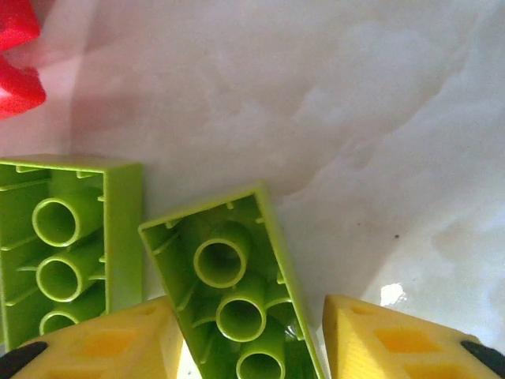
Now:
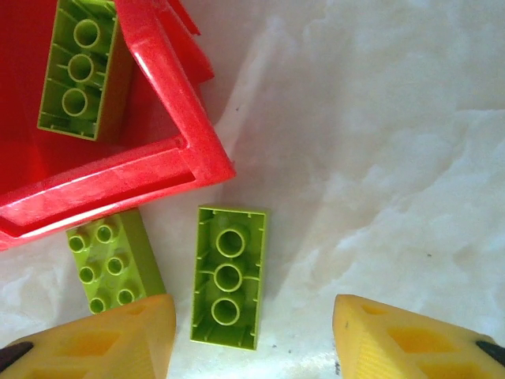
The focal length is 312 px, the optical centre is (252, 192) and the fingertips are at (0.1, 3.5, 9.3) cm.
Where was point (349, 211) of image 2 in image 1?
[272, 166]
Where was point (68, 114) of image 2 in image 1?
out of view
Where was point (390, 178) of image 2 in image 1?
[341, 111]
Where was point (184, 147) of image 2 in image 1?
out of view
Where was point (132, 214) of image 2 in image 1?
out of view
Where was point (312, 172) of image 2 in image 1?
[213, 100]
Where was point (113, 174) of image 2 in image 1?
out of view
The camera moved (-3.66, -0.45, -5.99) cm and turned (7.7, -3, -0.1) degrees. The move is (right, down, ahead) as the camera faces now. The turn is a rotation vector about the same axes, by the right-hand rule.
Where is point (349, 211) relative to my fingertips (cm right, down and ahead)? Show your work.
Same point in image 1: (272, 166)
Lens distortion: small
Corrected for the turn = (272, 166) rotated by (-7.7, 3, 0.1) degrees = (288, 208)
Shift in x = 288 − 349 = -61 px
Pixels from centre = 288 − 252 = 36 px
Depth = (focal length × move right − pixels from centre × move ahead) ÷ shift = (312 × (-3.66) − 36 × (-5.99)) ÷ (-61) = (-1141.92 − (-215.64)) ÷ (-61) = -926.28 ÷ (-61) = 15.2 cm
Right of the camera = (x − centre x) × depth ÷ focal length = (349 − 252) × 15.2 ÷ 312 = 4.7 cm
Down from the camera = (y − centre y) × depth ÷ focal length = (211 − 192) × 15.2 ÷ 312 = 0.9 cm
From the fingertips = (right, down, depth) − fingertips = (4.7, 0.9, 15.2) − (0.1, 3.5, 9.3) = (4.6, -2.6, 5.9) cm
Between the fingers? no
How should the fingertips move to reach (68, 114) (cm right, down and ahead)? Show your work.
Same point in image 1: out of view, so can't triangulate
Estimated depth ≈ 14.3 cm
Right of the camera ≈ -8.6 cm
Down from the camera ≈ -3.7 cm
From the fingertips = (right, down, depth) − fingertips = (-8.6, -3.7, 14.3) − (0.1, 3.5, 9.3) = (-8.7, -7.2, 5.0) cm
Between the fingers? no
